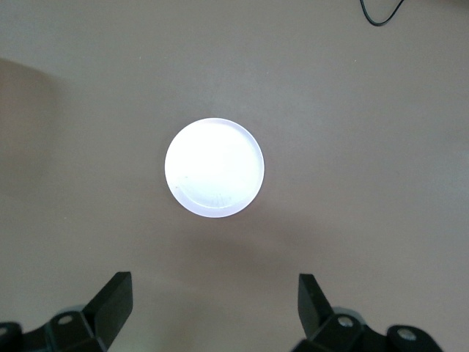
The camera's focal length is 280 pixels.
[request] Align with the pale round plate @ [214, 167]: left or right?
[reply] Left
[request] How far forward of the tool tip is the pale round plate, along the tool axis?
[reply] 386 millimeters
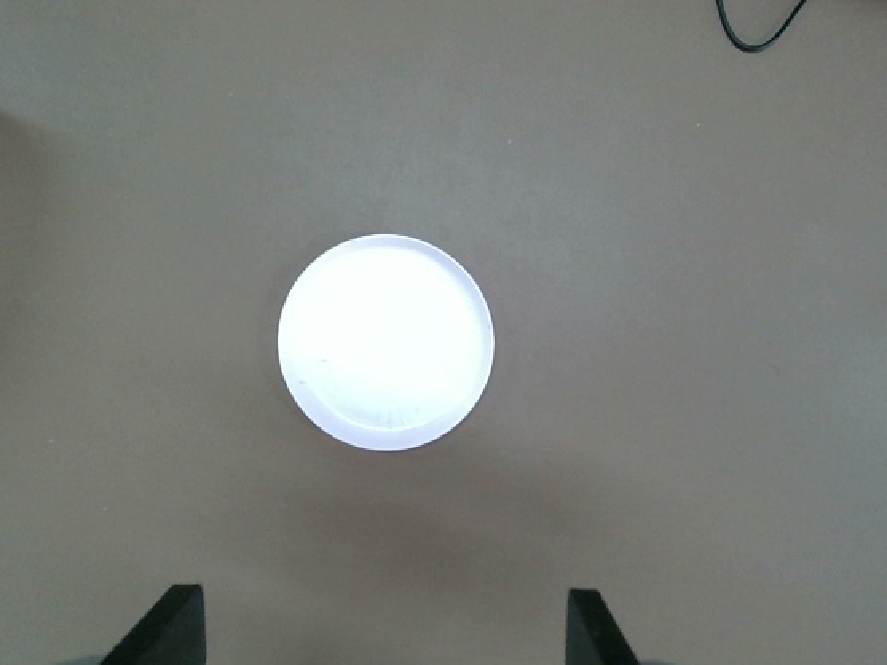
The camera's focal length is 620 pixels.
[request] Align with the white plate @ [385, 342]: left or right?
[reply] Left
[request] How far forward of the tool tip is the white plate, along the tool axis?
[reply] 389 millimeters
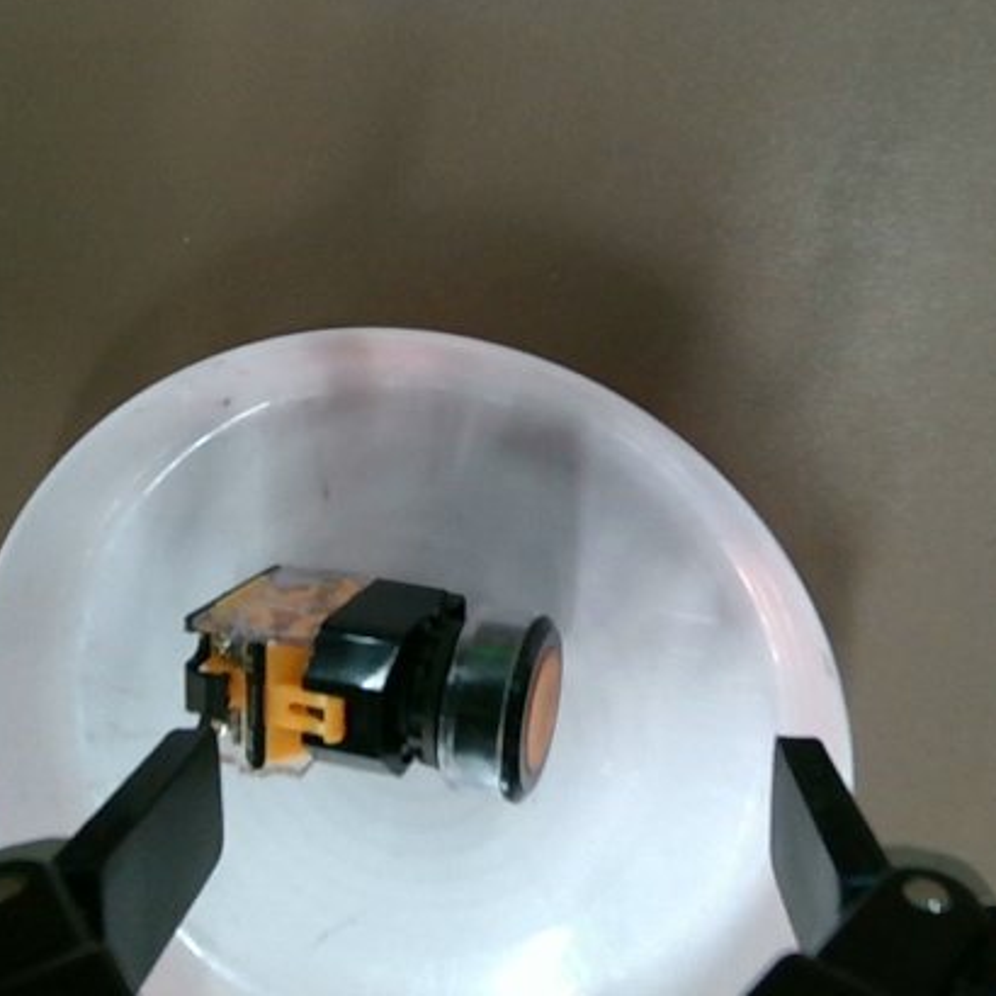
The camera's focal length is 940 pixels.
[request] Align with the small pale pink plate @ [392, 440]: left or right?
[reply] Left
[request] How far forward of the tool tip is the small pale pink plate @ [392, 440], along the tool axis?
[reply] 40 millimeters
